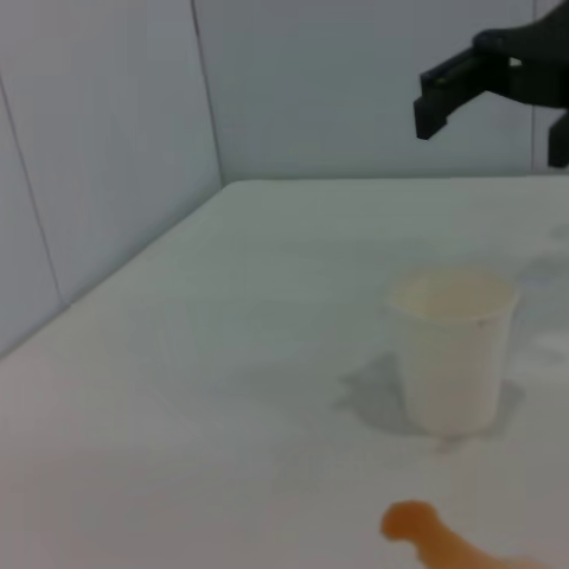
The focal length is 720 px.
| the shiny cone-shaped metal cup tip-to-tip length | Not in the image |
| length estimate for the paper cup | 0.097 meters |
